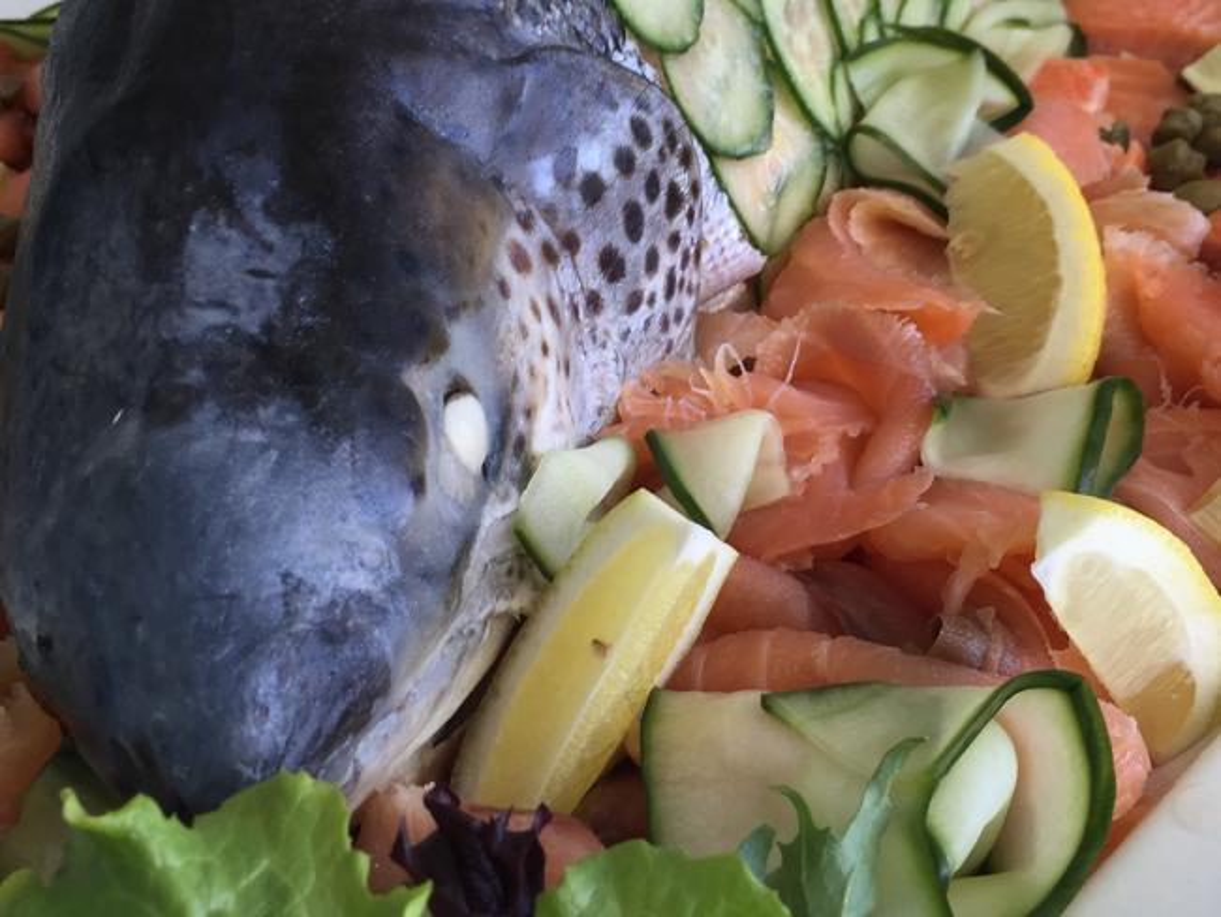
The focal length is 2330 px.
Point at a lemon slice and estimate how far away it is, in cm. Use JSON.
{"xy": [590, 656], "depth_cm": 44.1}
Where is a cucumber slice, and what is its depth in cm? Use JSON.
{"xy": [1041, 438], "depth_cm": 49.4}
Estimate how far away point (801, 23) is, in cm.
57.9
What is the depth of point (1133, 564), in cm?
45.2
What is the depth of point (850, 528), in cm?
48.8
